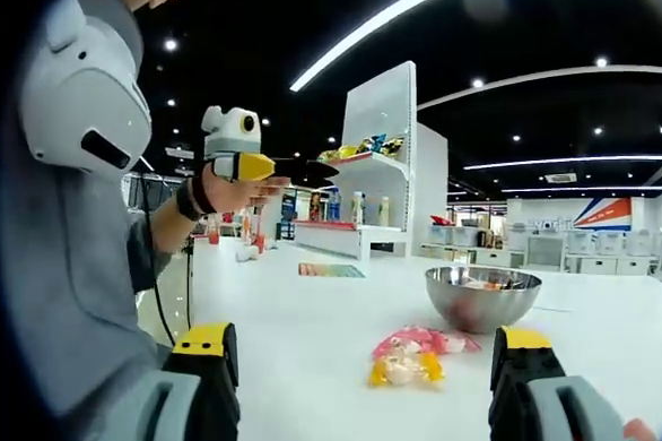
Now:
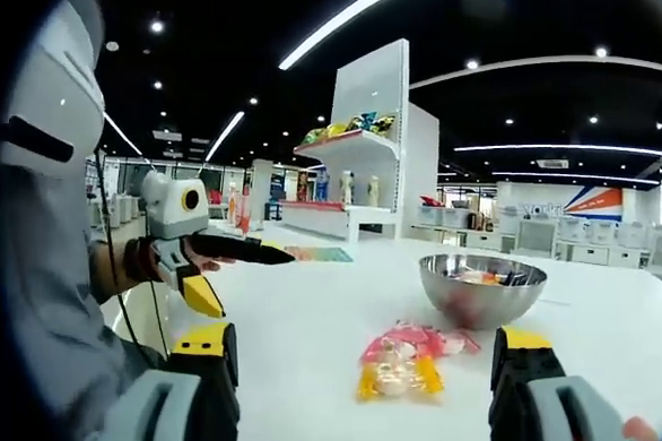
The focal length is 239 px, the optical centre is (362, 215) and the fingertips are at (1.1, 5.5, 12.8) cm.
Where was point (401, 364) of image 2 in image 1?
[407, 357]
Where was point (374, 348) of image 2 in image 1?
[384, 346]
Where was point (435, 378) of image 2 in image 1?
[437, 368]
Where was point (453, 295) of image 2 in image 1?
[456, 301]
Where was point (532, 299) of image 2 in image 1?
[529, 302]
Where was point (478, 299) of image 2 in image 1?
[478, 303]
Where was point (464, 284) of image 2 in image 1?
[465, 289]
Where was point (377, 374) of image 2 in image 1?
[386, 365]
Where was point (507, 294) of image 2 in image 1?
[505, 297]
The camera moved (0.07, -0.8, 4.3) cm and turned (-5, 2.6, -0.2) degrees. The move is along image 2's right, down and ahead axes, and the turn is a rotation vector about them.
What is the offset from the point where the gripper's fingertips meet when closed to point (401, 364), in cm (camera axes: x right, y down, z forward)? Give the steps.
Same point in image 1: (407, 357)
Lens distortion: noticeable, but triangulation still works here
With the camera's turn undone = (407, 357) rotated by (5, -2.6, 0.2) degrees = (394, 329)
Parallax in y = 329 - 364 = -35 px
Pixels from centre = 329 - 215 = 114 px
Depth = (focal length * move down - pixels from centre * move ahead) / parallax = (239 * (-0.8) - 114 * 4.3) / (-35) = (-191.2 - 490.2) / (-35) = -681.4 / (-35) = 19.5 cm
Right of the camera: about 3.8 cm
Down from the camera: about 14.3 cm
From the fingertips = (right, down, depth) - fingertips = (3.8, 14.3, 19.5) - (1.1, 5.5, 12.8) = (2.7, 8.8, 6.7) cm
Between the fingers? no
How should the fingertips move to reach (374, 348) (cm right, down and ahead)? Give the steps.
Same point in image 1: (384, 346)
Lens distortion: noticeable, but triangulation still works here
With the camera's turn undone = (384, 346) rotated by (5, -2.6, 0.2) degrees = (372, 320)
Parallax in y = 320 - 348 = -28 px
Pixels from centre = 320 - 215 = 105 px
Depth = (focal length * move down - pixels from centre * move ahead) / parallax = (239 * (-0.8) - 105 * 4.3) / (-28) = (-191.2 - 451.5) / (-28) = -642.7 / (-28) = 23.0 cm
Right of the camera: about 1.3 cm
Down from the camera: about 14.5 cm
From the fingertips = (right, down, depth) - fingertips = (1.3, 14.5, 23.0) - (1.1, 5.5, 12.8) = (0.2, 9.0, 10.2) cm
Between the fingers? no
